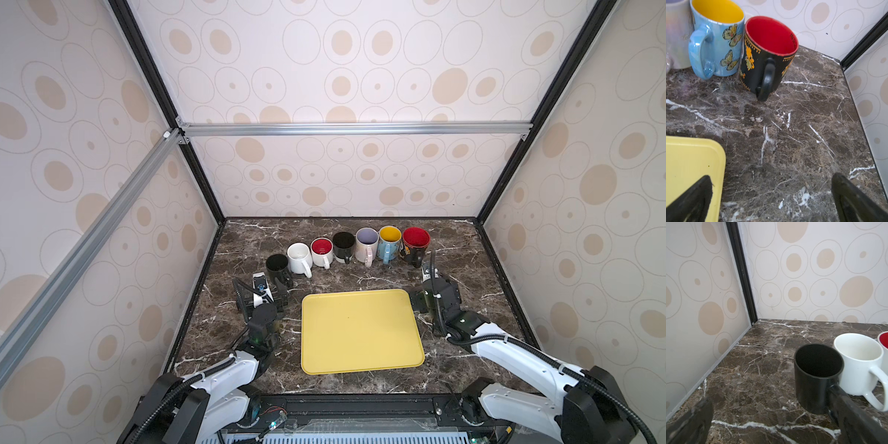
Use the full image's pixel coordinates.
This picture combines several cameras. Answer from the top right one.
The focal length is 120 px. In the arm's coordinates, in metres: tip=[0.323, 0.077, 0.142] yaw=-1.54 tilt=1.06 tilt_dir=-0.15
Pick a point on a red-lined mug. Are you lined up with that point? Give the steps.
Red-lined mug: at (767, 57)
Spot straight below the gripper: (746, 187)
Error right in the image ≈ 0.004 m
Error up in the image ≈ 0.172 m
Image right, in the arm's axes = (cos(yaw), sin(yaw)) = (cos(-1.54), sin(-1.54)) = (0.031, -1.000)
Image up, in the arm's axes = (-sin(yaw), cos(yaw)) = (1.000, 0.031)
Move = error right × image right + error up × image up = 0.004 × (0.031, -1.000) + 0.172 × (1.000, 0.031) = (0.172, 0.001) m
Target = tip + move = (0.323, 0.077) + (0.172, 0.001) = (0.495, 0.078) m
Distance to move = √(0.172² + 0.001²) = 0.172 m
Lined up (within 0.02 m)? 0.172 ≥ 0.02, so no
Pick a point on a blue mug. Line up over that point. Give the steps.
Blue mug: at (717, 47)
Spot straight below the gripper: (746, 187)
Error right in the image ≈ -0.080 m
Error up in the image ≈ 0.196 m
Image right, in the arm's axes = (cos(yaw), sin(yaw)) = (cos(-1.54), sin(-1.54)) = (0.031, -1.000)
Image up, in the arm's axes = (-sin(yaw), cos(yaw)) = (1.000, 0.031)
Move = error right × image right + error up × image up = -0.080 × (0.031, -1.000) + 0.196 × (1.000, 0.031) = (0.194, 0.086) m
Target = tip + move = (0.323, 0.077) + (0.194, 0.086) = (0.517, 0.163) m
Distance to move = √(0.194² + 0.086²) = 0.212 m
Lined up to begin with (within 0.02 m)? 0.212 ≥ 0.02, so no
